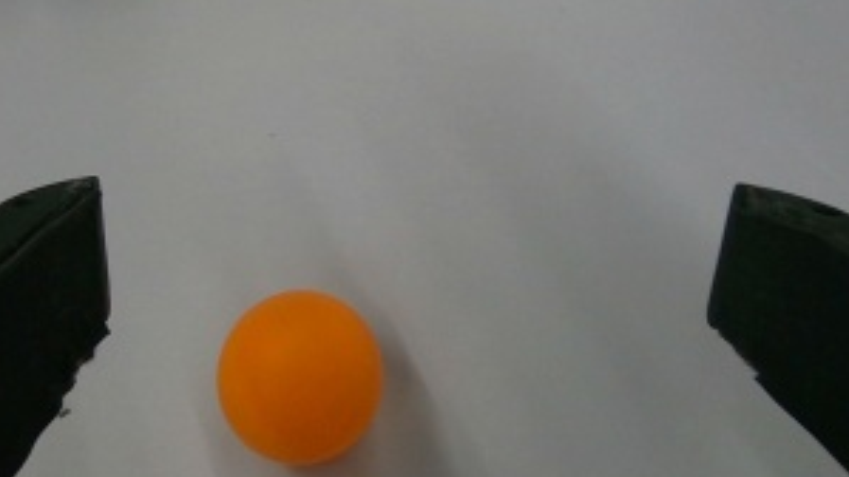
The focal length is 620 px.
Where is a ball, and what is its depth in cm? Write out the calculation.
Position in the image: (296, 373)
Endpoints: (240, 439), (363, 316)
Span in pixels = √((363 - 240)² + (439 - 316)²) = 174 px
Real span ≈ 3.9 cm
Depth = focal length · real span / span in pixels = 620 · 3.9 / 174 = 13.9 cm
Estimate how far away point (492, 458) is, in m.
0.15
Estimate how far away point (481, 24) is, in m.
0.24
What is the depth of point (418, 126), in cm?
21.7
